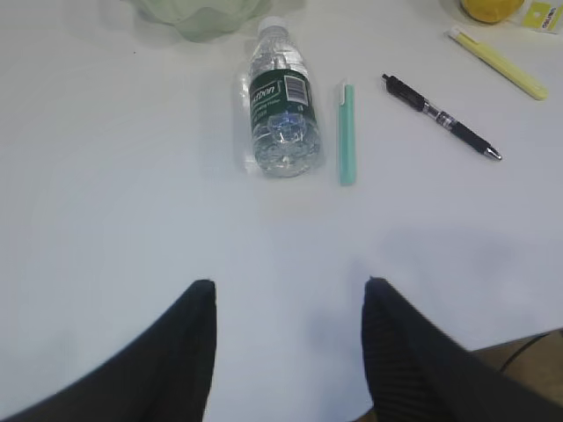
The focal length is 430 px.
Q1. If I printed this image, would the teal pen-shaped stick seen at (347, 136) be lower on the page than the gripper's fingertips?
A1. no

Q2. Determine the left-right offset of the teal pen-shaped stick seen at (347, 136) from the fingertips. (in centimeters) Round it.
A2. right: 6 cm

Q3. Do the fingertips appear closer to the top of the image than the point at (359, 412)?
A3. yes

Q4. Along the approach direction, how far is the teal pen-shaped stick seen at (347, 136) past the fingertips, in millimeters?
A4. 313 mm

